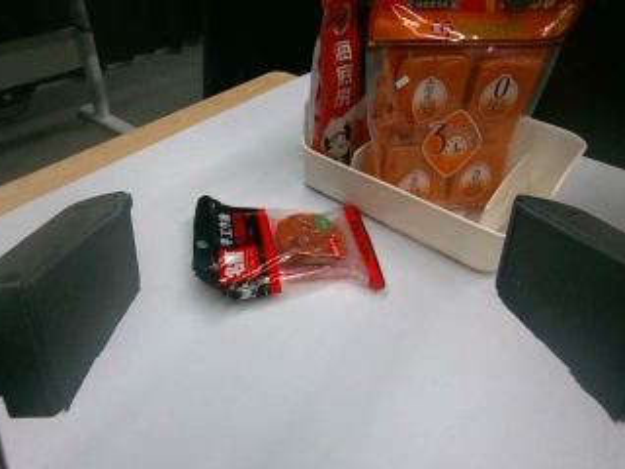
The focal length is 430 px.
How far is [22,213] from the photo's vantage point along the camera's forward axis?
37.7 centimetres

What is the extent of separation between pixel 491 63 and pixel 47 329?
1.273 feet

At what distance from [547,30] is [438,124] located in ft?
0.37

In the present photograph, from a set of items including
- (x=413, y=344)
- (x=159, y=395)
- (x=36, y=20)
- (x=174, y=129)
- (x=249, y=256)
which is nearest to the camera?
(x=159, y=395)

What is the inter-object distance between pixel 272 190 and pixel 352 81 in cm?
13.4

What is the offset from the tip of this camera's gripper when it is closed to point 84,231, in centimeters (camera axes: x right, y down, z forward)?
(-3.8, 0.4, -3.8)

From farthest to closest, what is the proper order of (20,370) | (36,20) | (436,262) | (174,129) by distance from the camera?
(36,20)
(174,129)
(436,262)
(20,370)

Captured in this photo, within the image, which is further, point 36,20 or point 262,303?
point 36,20

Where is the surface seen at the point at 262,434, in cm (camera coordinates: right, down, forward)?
(-3.0, 12.0, 25.2)

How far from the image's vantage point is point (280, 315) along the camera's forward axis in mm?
321

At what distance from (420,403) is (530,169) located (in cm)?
27.4

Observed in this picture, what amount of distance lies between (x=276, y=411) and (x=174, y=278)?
0.14 metres

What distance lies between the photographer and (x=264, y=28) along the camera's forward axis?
4.818 feet

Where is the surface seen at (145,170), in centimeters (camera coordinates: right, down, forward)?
(-18.1, -6.9, 45.0)

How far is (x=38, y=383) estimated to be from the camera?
60mm

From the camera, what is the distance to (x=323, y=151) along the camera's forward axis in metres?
0.41

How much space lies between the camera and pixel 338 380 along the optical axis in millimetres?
286

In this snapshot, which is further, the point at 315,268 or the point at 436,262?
the point at 436,262

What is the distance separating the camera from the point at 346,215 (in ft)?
1.32

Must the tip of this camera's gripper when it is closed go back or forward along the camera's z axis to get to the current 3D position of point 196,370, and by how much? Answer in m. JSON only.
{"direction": "forward", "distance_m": 0.171}

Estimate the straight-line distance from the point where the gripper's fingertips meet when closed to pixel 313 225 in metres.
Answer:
0.27

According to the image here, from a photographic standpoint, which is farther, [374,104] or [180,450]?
[374,104]

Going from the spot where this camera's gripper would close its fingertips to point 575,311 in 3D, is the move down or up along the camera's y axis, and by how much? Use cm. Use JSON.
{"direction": "down", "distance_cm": 1.8}

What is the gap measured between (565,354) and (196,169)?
432 millimetres

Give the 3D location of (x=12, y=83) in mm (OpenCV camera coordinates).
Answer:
(-1112, -562, 1504)

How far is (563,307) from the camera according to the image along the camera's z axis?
3.12 inches

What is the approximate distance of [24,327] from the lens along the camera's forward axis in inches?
2.28
